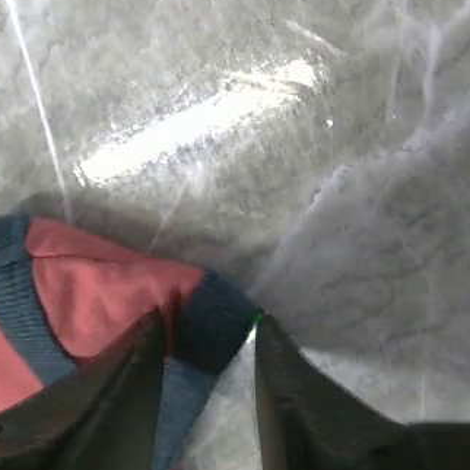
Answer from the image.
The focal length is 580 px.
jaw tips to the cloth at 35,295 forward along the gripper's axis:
11 mm
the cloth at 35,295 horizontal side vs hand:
left
